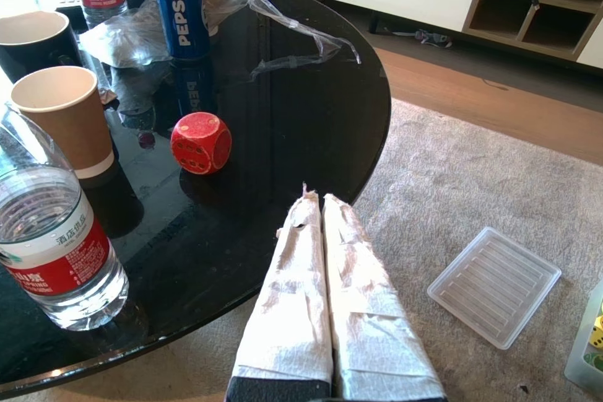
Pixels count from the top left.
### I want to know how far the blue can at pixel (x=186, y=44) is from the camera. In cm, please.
approximately 59.0 cm

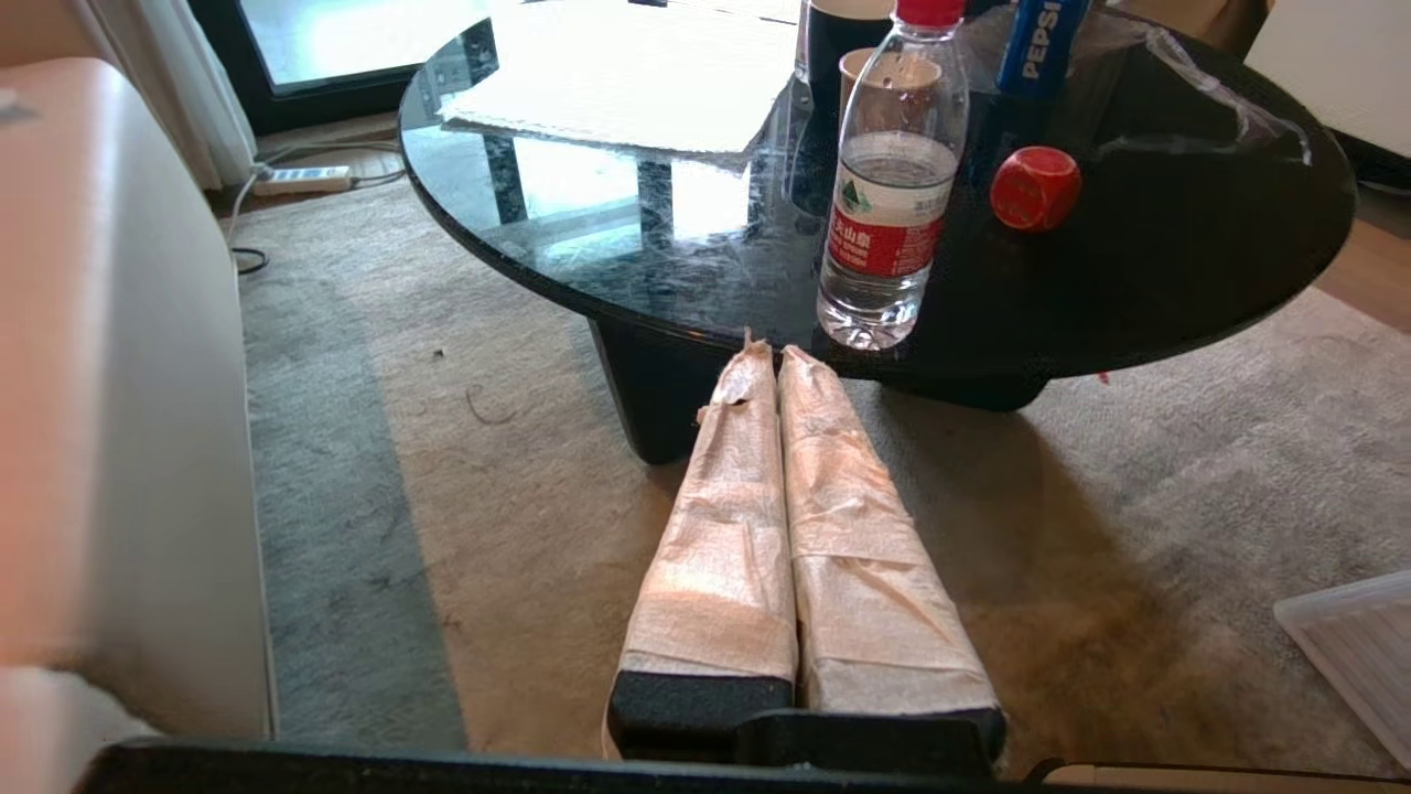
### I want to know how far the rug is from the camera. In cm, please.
approximately 94.1 cm

